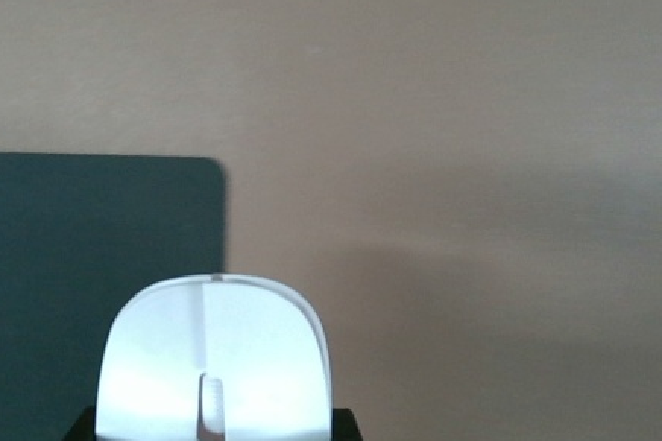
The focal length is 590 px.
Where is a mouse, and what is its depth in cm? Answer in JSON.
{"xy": [216, 402], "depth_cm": 13.3}
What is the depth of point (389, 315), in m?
0.276
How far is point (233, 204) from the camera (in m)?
0.278
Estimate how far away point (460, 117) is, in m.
0.260
